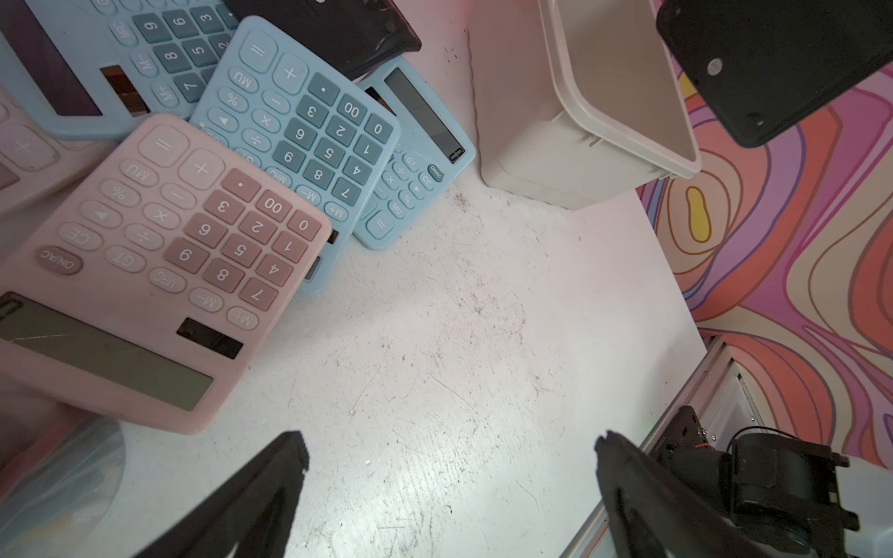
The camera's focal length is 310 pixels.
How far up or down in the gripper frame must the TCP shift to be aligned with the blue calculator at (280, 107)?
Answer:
Measured in the wrist cam image, the blue calculator at (280, 107)'s vertical distance from the end effector's aim line is 8.7 cm up.
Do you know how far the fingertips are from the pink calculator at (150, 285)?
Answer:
From the fingertips, the distance to the pink calculator at (150, 285) comes to 18.7 cm.
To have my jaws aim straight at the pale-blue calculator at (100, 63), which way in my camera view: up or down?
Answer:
In the wrist camera frame, the gripper points at the pale-blue calculator at (100, 63) by going up.
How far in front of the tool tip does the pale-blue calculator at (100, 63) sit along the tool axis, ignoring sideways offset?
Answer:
Along the gripper's pointing direction, the pale-blue calculator at (100, 63) lies ahead of the fingertips by 16.3 cm.
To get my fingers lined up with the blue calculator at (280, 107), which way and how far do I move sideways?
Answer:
Centering the tool tip on the blue calculator at (280, 107) calls for a sideways translation of 11.4 cm to the left.
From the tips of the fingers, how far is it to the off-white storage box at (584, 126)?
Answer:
Measured at the fingertips, my distance to the off-white storage box is 24.7 cm.
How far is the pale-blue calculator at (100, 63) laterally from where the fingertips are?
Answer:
Centering the tool tip on the pale-blue calculator at (100, 63) calls for a sideways translation of 21.2 cm to the left.
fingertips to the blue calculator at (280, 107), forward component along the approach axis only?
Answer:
In the pointing direction, the distance still to close between the jaws and the blue calculator at (280, 107) is 17.6 cm.
